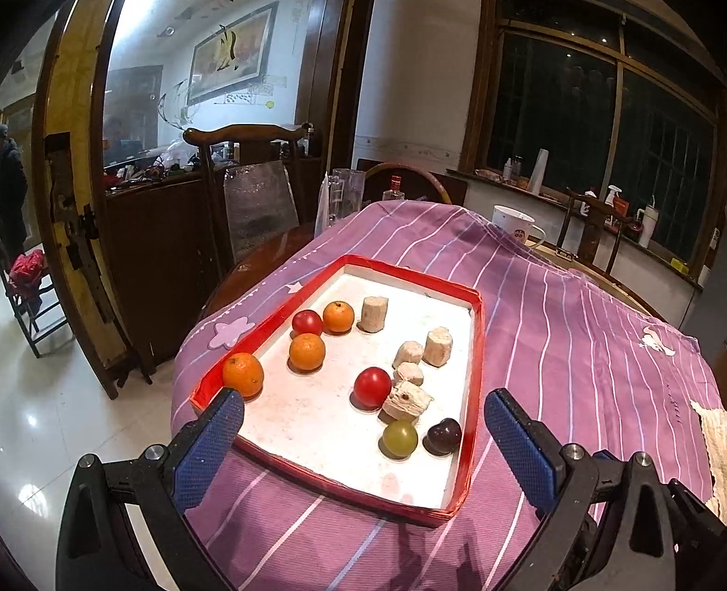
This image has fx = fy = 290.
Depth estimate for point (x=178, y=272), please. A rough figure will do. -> 1.01 m
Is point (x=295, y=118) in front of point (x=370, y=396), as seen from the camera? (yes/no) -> no
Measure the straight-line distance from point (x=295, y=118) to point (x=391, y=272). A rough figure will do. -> 1.59 m
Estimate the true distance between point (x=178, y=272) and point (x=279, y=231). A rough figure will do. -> 0.56 m
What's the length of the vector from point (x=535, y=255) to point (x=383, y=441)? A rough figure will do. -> 0.59 m
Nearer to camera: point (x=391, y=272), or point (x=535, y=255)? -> point (x=391, y=272)
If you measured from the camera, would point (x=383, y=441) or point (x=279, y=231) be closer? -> point (x=383, y=441)
